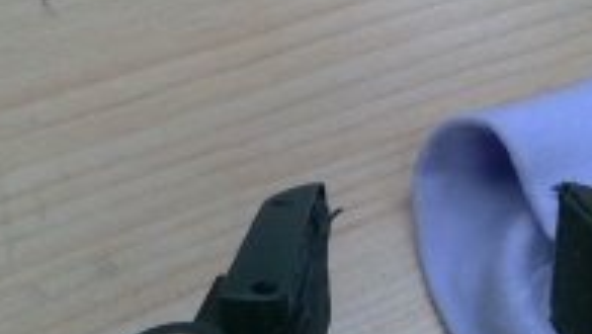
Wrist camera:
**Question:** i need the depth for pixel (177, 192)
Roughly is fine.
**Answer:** Approximately 17 cm.

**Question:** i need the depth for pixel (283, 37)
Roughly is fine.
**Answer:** Approximately 20 cm.

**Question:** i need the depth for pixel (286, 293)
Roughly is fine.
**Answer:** Approximately 7 cm.

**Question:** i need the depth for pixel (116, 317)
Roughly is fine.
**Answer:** Approximately 16 cm.

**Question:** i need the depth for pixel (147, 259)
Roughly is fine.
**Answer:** Approximately 16 cm.

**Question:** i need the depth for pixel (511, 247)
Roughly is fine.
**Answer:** Approximately 15 cm.

